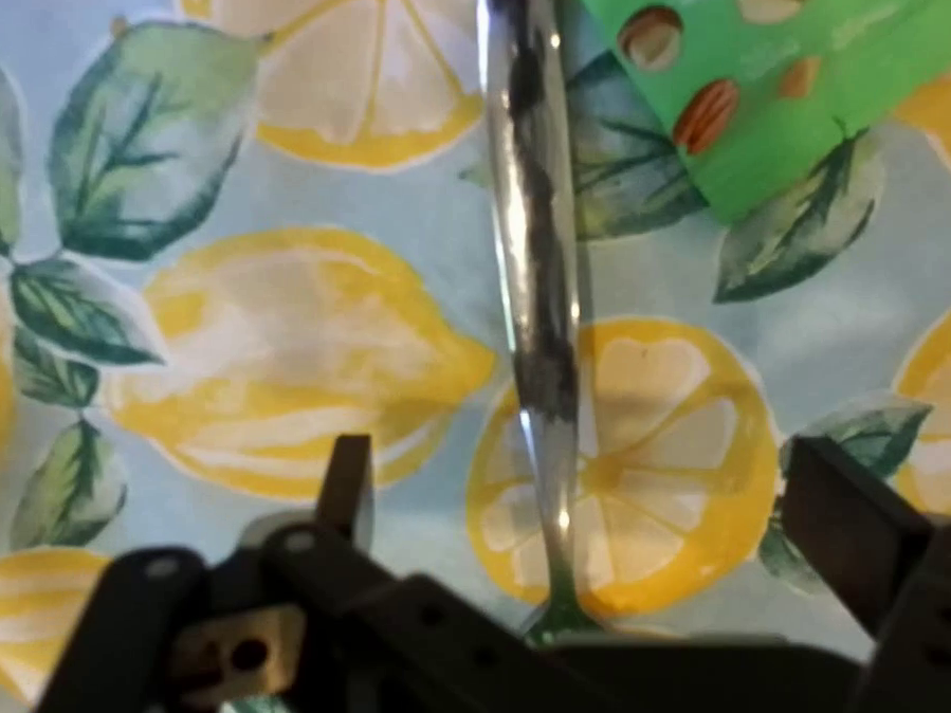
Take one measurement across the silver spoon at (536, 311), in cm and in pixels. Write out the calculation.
Actual size: about 1.6 cm
Edge pixels: (506, 314), (579, 308)
Apparent size = sqrt((579 - 506)^2 + (314 - 308)^2) = 73 px
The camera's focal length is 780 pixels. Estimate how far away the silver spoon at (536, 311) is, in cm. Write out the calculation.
Depth = focal length * actual size / apparent size = 780 * 1.6 / 73 = 17.1 cm
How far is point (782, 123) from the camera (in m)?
0.15
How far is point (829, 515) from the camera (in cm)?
14.4
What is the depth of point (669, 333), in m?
0.17
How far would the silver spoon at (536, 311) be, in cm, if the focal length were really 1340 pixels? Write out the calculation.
Depth = focal length * actual size / apparent size = 1340 * 1.6 / 73 = 29.4 cm
